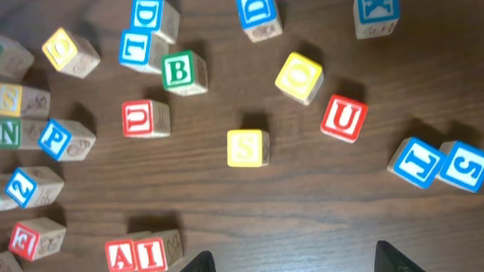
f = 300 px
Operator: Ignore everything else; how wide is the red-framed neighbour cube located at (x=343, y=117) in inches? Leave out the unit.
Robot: 1.2
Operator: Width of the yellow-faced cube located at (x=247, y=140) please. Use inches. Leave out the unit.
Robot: 1.4
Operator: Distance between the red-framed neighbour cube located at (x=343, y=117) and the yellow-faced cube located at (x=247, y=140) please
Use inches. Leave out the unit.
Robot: 3.2
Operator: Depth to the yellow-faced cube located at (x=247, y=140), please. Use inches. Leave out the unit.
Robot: 10.0
